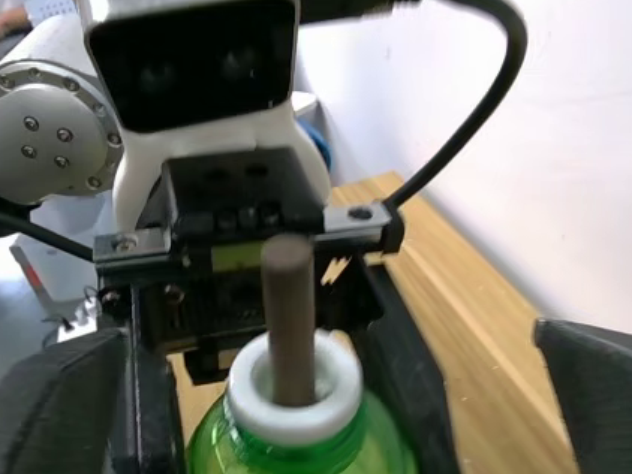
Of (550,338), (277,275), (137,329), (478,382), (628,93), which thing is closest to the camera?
(277,275)

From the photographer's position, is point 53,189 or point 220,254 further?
point 53,189

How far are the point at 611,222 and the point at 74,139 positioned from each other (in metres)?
0.298

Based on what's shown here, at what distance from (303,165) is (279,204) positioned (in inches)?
0.79

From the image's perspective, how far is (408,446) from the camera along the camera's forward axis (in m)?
0.111

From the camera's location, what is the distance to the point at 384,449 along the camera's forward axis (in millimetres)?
104

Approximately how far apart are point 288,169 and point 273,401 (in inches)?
2.70

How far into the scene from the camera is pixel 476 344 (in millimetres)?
426

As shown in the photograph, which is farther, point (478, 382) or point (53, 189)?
point (478, 382)

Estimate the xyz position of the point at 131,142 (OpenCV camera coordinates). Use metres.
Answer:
(-0.045, -0.023, 0.143)

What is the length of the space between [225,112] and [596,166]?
0.286 metres

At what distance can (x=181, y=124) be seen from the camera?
138mm

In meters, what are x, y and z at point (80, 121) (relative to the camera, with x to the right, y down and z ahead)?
(-0.086, -0.042, 0.213)

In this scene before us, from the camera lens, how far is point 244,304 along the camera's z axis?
5.82 inches

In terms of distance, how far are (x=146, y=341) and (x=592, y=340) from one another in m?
0.089

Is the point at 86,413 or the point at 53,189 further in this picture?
the point at 53,189

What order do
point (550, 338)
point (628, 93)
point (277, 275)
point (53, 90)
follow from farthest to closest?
point (628, 93) → point (53, 90) → point (550, 338) → point (277, 275)

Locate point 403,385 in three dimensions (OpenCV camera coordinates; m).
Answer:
(0.019, 0.032, 0.125)

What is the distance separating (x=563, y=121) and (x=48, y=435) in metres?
0.375

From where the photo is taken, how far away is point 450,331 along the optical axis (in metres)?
0.443

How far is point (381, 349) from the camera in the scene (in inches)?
5.14

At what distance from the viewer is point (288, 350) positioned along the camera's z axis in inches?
3.38

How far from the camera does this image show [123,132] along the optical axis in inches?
5.52
